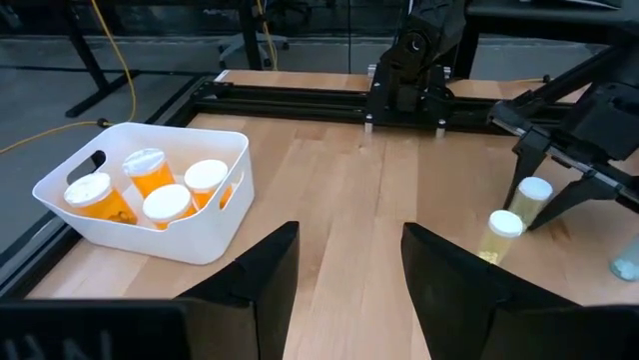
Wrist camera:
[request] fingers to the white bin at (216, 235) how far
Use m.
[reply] About 0.249 m from the white bin at (216, 235).
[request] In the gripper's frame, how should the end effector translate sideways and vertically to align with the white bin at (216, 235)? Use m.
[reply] You'd move 0.118 m to the left and 0.106 m down.
